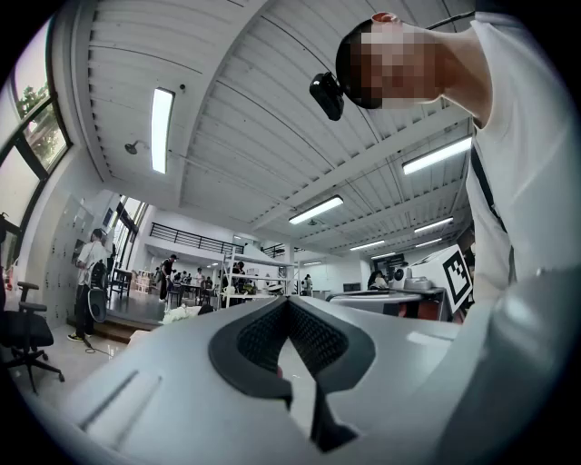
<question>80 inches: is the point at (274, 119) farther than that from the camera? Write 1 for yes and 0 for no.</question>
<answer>0</answer>
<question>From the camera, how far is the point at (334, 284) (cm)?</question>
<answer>About 538.9 centimeters from the camera.</answer>
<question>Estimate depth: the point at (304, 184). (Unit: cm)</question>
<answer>Close to 232.3 centimeters.</answer>
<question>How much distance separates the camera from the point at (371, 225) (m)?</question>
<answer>3.779 meters or so.</answer>
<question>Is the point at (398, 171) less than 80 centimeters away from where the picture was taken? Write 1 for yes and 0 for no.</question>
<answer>0</answer>
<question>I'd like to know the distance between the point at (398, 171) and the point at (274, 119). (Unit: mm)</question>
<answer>My estimate is 2120 millimeters.</answer>
